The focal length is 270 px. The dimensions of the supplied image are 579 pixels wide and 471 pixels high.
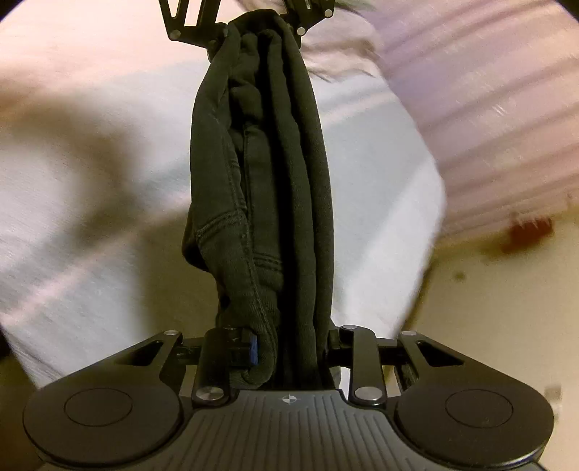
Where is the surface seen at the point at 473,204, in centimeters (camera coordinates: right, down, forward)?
(138.7, -29.9, 150.7)

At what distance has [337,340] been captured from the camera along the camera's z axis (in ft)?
0.300

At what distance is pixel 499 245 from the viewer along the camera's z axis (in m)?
1.478

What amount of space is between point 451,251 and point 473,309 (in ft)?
2.278

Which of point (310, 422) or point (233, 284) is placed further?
point (233, 284)

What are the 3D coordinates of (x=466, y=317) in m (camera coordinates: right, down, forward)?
(1.137, 0.438, 1.276)

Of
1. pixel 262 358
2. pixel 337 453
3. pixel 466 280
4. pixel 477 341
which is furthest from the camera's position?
pixel 466 280

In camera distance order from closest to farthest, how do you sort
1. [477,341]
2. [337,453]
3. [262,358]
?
[337,453] < [262,358] < [477,341]

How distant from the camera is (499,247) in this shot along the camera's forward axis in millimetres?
1467

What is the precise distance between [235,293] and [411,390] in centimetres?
6.7

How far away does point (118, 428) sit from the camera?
0.038m

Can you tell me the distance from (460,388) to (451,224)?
6.930ft

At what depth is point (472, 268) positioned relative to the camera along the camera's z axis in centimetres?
154.5

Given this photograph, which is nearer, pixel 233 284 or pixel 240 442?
pixel 240 442

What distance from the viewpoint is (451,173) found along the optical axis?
4.878ft

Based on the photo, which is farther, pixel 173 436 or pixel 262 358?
pixel 262 358

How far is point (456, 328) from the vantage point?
1278 mm

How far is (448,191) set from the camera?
1.578 metres

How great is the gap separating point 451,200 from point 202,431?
6.682 feet

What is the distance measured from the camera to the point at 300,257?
0.101m

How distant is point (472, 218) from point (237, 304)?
2.077 m

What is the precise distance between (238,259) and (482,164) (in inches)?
74.78

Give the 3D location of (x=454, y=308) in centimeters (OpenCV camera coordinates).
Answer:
(113.1, 40.7, 140.8)
